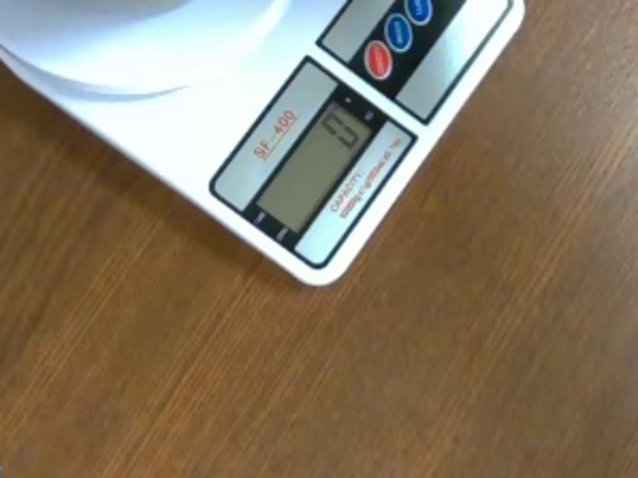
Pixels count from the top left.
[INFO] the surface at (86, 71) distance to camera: 10.4 inches
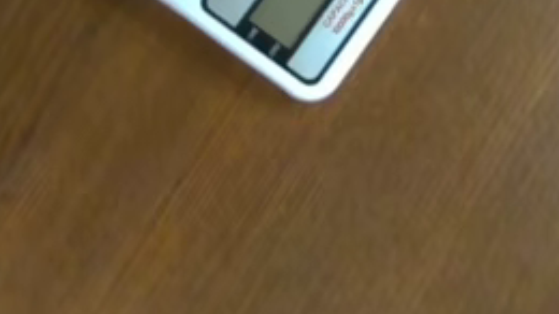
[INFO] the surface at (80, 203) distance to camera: 11.5 inches
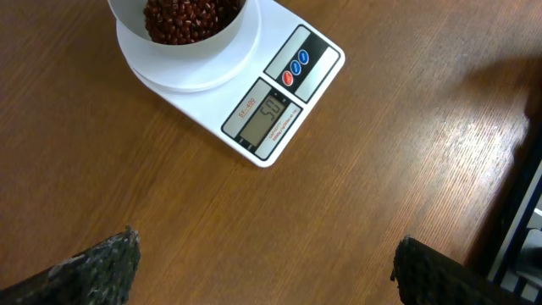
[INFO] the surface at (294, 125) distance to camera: 11.0 inches
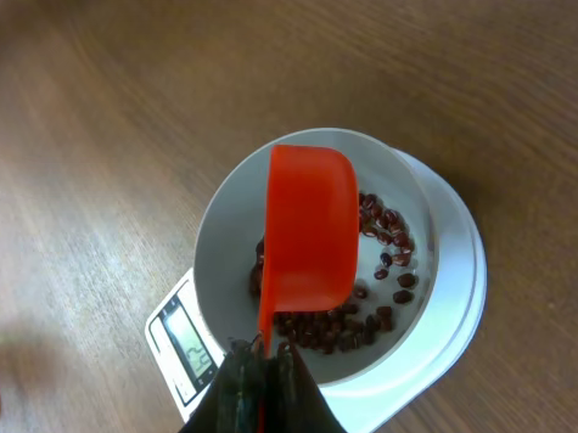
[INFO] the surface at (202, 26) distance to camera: 16.0 inches
